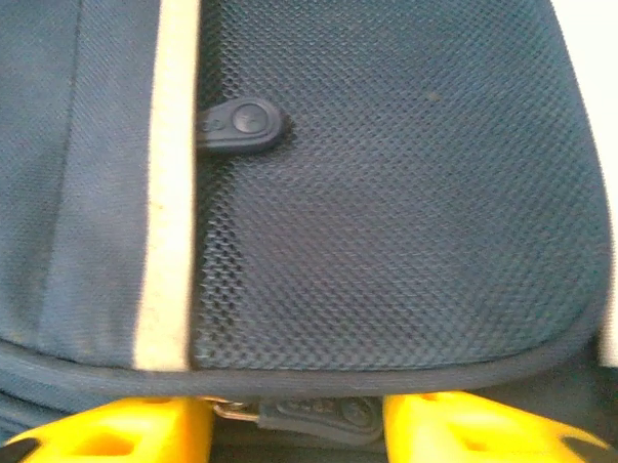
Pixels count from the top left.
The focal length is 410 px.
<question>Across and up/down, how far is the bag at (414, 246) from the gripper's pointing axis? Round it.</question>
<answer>right 0.02m, up 0.04m</answer>
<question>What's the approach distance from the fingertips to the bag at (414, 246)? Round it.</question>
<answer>0.01m</answer>
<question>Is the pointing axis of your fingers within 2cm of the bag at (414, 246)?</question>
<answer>no</answer>
